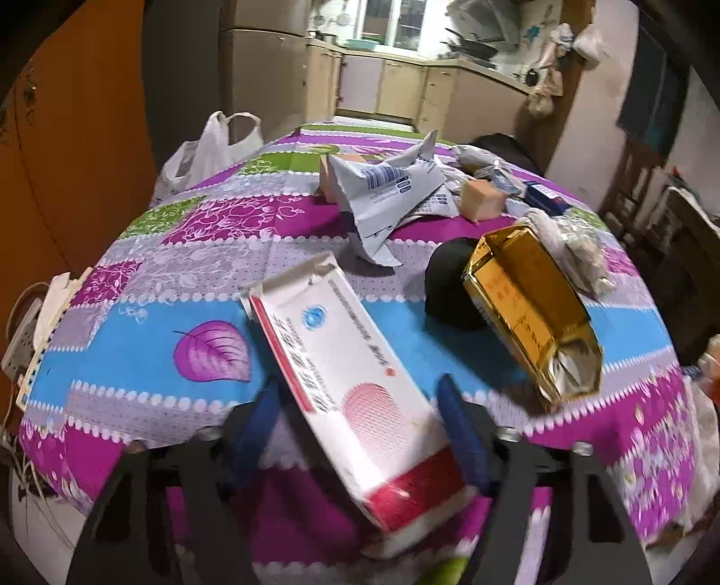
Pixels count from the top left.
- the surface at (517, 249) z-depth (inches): 5.1
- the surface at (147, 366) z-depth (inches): 4.6
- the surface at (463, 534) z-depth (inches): 3.4
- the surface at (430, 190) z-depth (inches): 8.1
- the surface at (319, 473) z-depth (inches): 4.0
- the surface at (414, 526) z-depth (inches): 3.2
